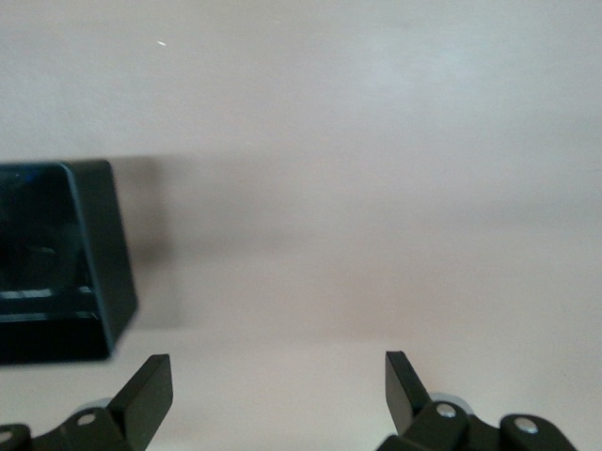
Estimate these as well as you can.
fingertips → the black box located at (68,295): 17 inches
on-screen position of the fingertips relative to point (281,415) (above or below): above
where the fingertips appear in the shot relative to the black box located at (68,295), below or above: below
